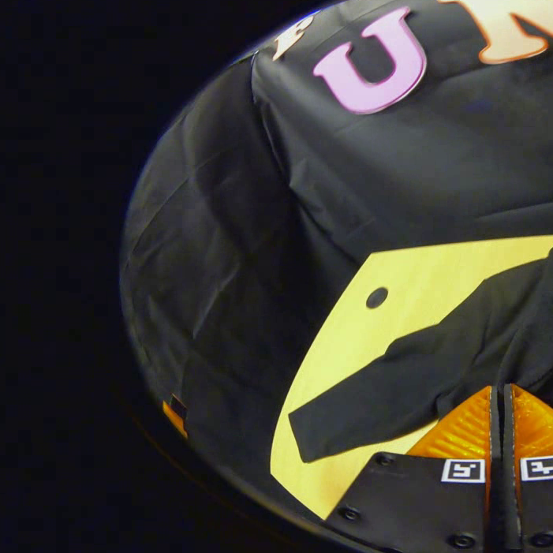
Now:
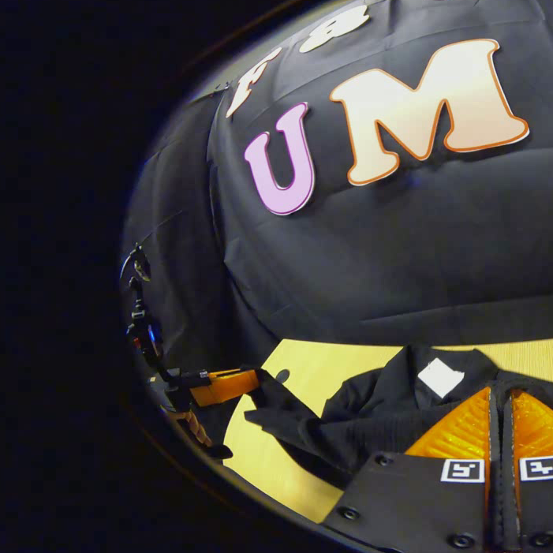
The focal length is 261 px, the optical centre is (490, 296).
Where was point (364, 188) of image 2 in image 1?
[497, 69]
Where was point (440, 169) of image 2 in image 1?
out of view
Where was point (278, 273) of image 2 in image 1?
[363, 179]
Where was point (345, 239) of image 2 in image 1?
[468, 122]
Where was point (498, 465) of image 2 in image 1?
on the gripper
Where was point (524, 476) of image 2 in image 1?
on the gripper
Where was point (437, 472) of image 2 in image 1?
on the gripper
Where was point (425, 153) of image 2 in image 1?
out of view
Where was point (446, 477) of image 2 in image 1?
on the gripper
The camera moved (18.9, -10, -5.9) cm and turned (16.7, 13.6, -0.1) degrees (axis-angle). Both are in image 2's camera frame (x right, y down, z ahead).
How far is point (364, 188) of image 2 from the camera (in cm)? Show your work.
In image 1: (497, 69)
Lens distortion: too large to triangulate
Depth ≈ 44.7 cm
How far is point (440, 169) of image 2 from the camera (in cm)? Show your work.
In image 1: out of view, so can't triangulate
Depth ≈ 42.3 cm
